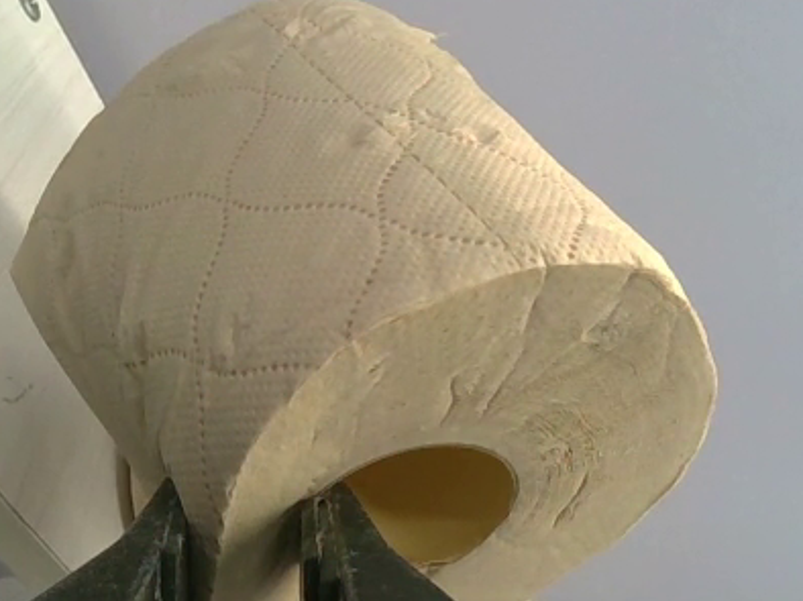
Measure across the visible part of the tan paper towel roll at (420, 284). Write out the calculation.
Real size ≈ 8.6 cm
Opposite edges: (118, 446), (591, 194)
Size in the image = √((591 - 118)² + (446 - 194)²) = 536 px
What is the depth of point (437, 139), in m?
0.12
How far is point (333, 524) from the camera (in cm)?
11.4
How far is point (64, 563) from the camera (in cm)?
21.9
